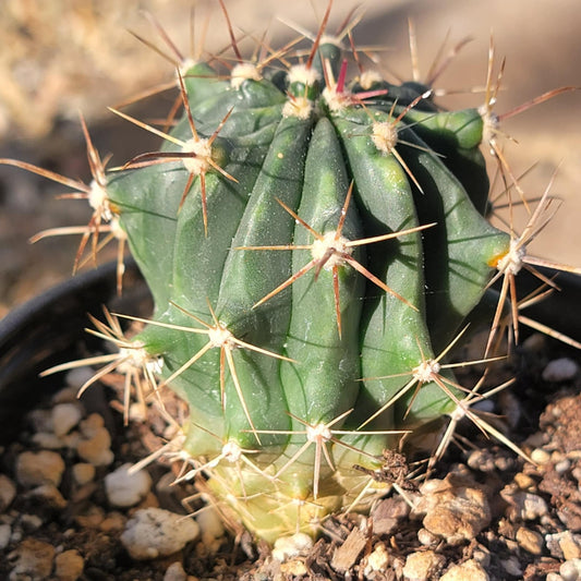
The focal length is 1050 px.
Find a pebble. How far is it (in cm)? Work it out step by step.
Position in the image: (157, 533)
Endpoints: (121, 539), (198, 527)
Apparent size = sqrt((198 - 121)^2 + (539 - 527)^2) = 78 px
Actual size ≈ 1.0 cm
Depth = focal length * actual size / apparent size = 1050 * 1.0 / 78 = 13.5 cm
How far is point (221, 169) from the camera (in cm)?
11.6
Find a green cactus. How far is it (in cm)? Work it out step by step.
Position in the image: (304, 275)
Endpoints: (282, 532), (322, 26)
Apparent size = sqrt((322 - 282)^2 + (532 - 26)^2) = 508 px
Actual size ≈ 5.8 cm
Depth = focal length * actual size / apparent size = 1050 * 5.8 / 508 = 12.0 cm
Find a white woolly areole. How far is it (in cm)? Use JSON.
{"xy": [488, 124], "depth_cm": 12.4}
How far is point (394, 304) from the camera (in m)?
0.117
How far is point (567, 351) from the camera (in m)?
0.163
